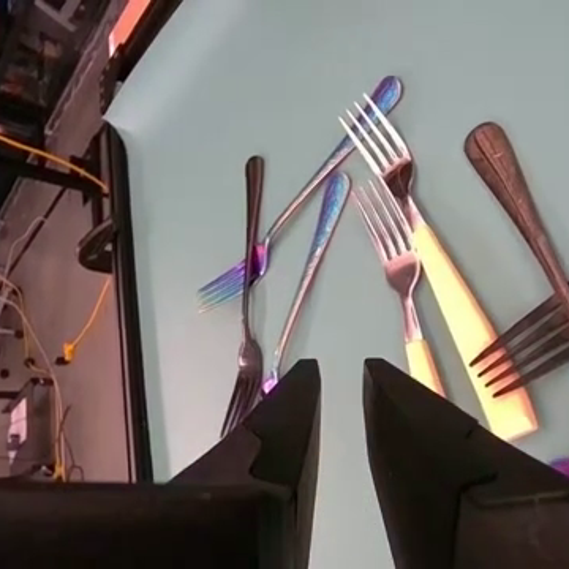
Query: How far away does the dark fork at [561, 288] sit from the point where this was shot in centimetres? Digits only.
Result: 21.1
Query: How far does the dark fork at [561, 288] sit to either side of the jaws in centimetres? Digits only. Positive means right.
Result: +10.2
